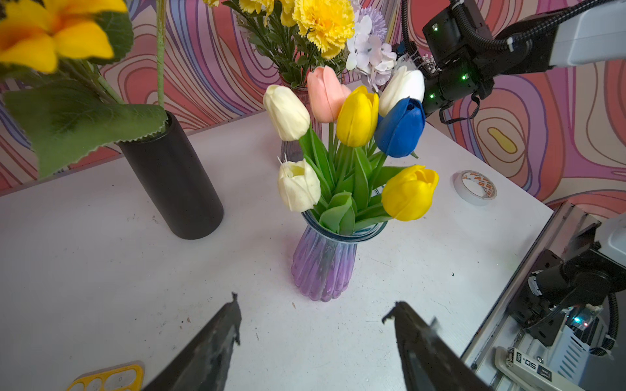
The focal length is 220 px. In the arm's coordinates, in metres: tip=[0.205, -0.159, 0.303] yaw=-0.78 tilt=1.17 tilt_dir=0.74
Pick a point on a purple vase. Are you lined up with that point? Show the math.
Purple vase: at (322, 267)
Spot straight below the gripper: (290, 366)
Error right in the picture ≈ 0.033 m
Error up in the picture ≈ 0.095 m
Picture right, in the arm's axes = (cos(yaw), sin(yaw)) = (cos(-0.78), sin(-0.78)) = (0.711, -0.703)
Picture up, in the arm's axes = (-sin(yaw), cos(yaw)) = (0.703, 0.711)
Move = error right × picture right + error up × picture up = 0.033 × (0.711, -0.703) + 0.095 × (0.703, 0.711) = (0.090, 0.044) m
New position = tip + move = (0.205, -0.159) + (0.090, 0.044) = (0.295, -0.115) m
Distance to move = √(0.090² + 0.044²) = 0.100 m
Lined up (within 0.02 m)? 0.100 ≥ 0.02, so no
